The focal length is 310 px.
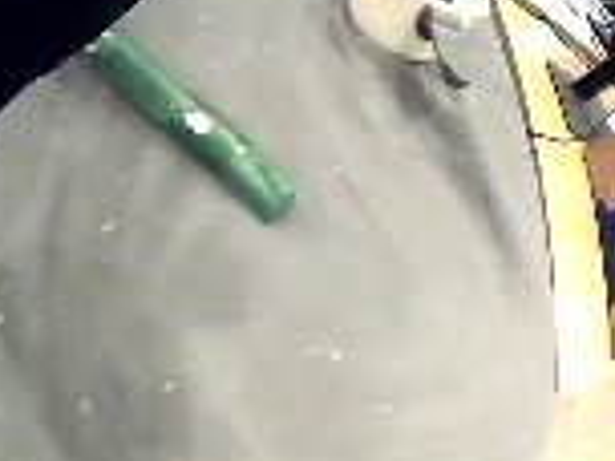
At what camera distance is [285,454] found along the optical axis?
168 mm

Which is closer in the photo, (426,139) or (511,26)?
(426,139)

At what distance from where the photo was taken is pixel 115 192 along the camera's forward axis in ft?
0.60

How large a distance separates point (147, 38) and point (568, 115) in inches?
24.08

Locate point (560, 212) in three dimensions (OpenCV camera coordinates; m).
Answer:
(0.345, -0.039, 0.348)

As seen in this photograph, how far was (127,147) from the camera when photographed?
192 millimetres

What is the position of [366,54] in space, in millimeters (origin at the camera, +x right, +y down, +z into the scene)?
(49, -169, 277)

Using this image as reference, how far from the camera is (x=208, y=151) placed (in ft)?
0.62

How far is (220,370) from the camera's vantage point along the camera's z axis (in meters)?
0.17

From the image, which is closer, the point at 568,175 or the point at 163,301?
the point at 163,301

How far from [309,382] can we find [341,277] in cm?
7.4

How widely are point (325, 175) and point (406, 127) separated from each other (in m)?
0.10

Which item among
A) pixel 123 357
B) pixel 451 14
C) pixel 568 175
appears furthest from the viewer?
pixel 568 175

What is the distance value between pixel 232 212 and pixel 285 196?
3.5 cm

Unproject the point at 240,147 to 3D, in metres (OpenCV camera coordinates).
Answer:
(-0.042, -0.051, 0.194)

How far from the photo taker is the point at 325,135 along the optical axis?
0.24 meters

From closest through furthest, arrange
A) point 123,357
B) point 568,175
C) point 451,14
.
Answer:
point 123,357 → point 451,14 → point 568,175

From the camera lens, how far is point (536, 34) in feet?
1.60

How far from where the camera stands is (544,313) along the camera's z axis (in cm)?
26.9

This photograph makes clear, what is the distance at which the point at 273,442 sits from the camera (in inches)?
6.63

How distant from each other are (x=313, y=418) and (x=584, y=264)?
444 mm

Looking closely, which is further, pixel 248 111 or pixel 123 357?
pixel 248 111

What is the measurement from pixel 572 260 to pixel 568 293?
0.168 feet
